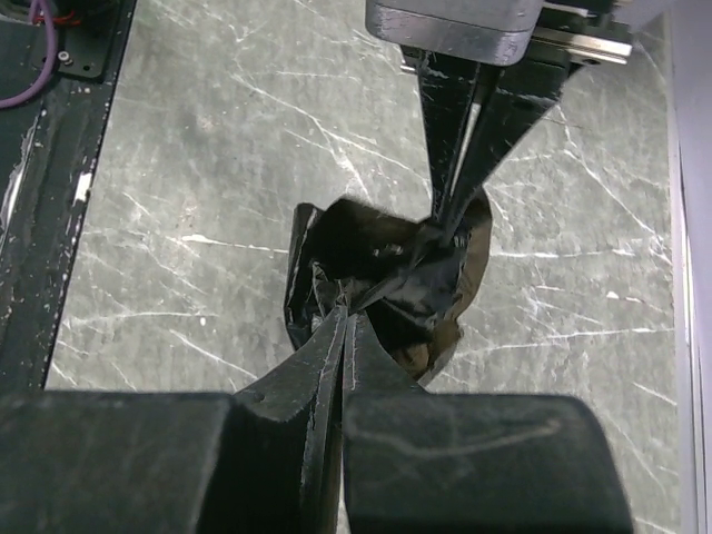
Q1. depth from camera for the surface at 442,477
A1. approximately 3.0 cm

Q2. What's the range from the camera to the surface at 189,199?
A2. approximately 47.0 cm

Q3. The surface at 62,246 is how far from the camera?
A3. approximately 43.7 cm

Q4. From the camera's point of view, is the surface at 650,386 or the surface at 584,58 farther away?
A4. the surface at 650,386

